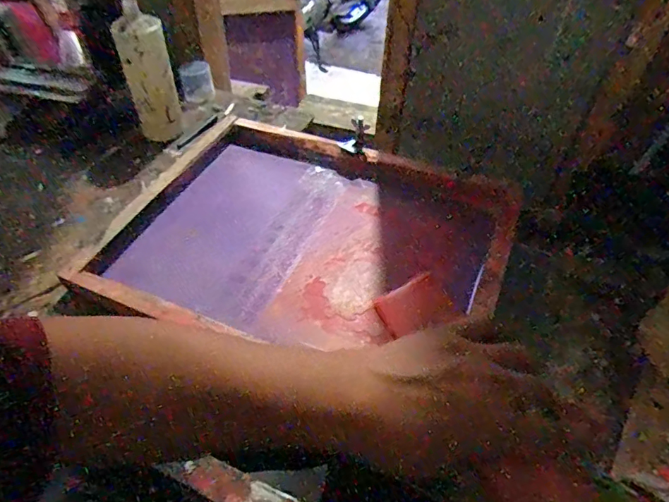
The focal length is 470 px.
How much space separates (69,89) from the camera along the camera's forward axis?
0.875 metres

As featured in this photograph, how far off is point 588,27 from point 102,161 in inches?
33.11

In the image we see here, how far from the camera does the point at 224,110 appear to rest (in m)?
0.978

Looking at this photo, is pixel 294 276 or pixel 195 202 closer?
pixel 294 276

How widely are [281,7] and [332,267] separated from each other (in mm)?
1582

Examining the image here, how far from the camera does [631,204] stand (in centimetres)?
68.9

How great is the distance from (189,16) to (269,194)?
360 millimetres

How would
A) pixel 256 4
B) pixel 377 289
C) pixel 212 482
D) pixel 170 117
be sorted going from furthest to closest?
pixel 256 4 > pixel 170 117 > pixel 377 289 > pixel 212 482

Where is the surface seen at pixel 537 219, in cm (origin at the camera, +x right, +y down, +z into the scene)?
(27.9, -4.3, 67.4)

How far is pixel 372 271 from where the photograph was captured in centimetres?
66.5

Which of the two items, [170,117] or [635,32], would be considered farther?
[170,117]

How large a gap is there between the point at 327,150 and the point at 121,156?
15.88 inches

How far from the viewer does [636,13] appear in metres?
0.675

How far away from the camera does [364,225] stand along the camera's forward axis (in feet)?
2.423

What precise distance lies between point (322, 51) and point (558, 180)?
2243 millimetres

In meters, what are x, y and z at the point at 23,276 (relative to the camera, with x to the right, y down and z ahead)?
(-0.442, 0.036, 0.640)

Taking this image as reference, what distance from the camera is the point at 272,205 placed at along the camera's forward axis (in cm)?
76.8

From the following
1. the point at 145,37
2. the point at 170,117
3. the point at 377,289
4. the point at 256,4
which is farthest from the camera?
the point at 256,4

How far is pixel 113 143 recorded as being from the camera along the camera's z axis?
87.6cm

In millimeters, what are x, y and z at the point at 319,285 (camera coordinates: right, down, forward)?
(-22, 49, 653)

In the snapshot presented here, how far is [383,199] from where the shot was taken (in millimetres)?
778

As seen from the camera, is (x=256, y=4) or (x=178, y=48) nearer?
(x=178, y=48)

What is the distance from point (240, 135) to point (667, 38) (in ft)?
2.124
